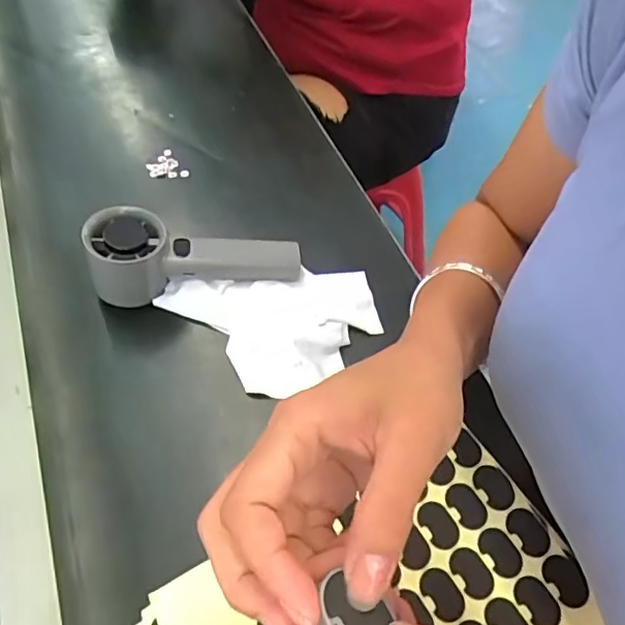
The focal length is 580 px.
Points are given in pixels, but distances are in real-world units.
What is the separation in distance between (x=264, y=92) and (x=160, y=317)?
1.105 ft

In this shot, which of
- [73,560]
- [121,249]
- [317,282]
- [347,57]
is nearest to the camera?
[73,560]

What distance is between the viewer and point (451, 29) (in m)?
0.819

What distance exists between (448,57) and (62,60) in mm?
530

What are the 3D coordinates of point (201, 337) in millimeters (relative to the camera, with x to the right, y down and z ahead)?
(-83, 19, 443)

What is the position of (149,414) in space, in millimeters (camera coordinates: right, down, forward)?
(-111, 70, 405)

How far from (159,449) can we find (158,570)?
77mm

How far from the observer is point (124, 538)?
0.352 meters

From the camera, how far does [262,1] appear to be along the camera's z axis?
3.059 feet

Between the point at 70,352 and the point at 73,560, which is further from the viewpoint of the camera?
the point at 70,352

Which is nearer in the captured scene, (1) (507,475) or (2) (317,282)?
(1) (507,475)

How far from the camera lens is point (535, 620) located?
0.323 metres

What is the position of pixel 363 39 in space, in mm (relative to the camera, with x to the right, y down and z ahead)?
(70, -372, 781)

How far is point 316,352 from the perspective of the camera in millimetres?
432

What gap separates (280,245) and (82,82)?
1.048 feet

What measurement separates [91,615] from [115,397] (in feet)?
0.448

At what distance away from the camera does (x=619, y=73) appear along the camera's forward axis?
231mm

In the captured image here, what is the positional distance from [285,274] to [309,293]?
2.5 cm

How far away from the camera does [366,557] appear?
0.629 feet

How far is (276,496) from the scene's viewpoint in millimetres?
199

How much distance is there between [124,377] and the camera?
1.377 ft

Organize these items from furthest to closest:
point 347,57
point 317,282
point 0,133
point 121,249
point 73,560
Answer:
point 347,57 → point 0,133 → point 317,282 → point 121,249 → point 73,560

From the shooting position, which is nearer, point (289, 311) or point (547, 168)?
point (547, 168)
